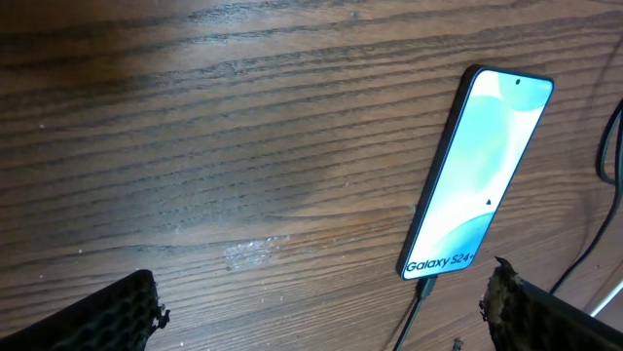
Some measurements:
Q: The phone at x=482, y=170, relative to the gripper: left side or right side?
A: right
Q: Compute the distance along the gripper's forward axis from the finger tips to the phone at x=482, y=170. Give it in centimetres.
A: 12.4
